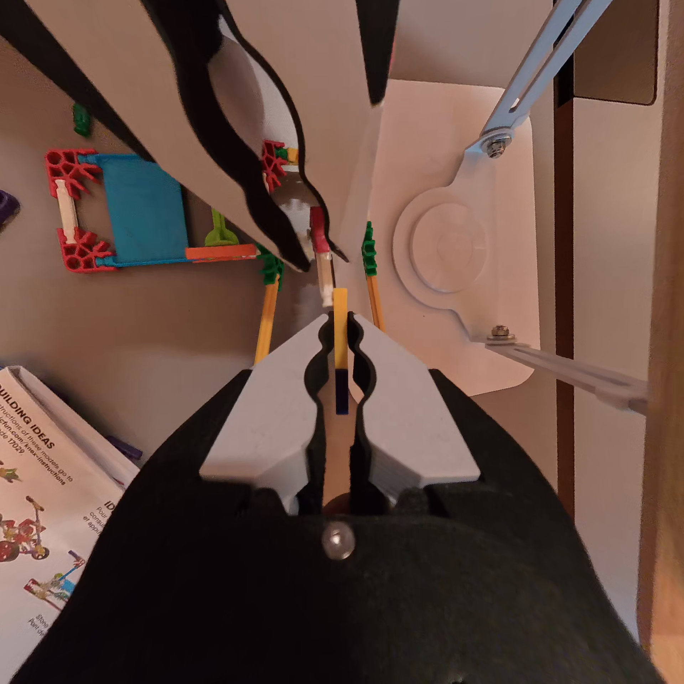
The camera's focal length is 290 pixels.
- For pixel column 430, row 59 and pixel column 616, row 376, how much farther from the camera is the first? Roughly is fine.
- 0.09 m
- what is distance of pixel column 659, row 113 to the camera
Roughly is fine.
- 0.26 m
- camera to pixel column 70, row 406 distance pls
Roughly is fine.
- 0.16 m
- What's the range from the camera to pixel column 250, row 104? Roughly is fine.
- 0.11 m
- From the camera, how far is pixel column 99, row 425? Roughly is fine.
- 0.17 m
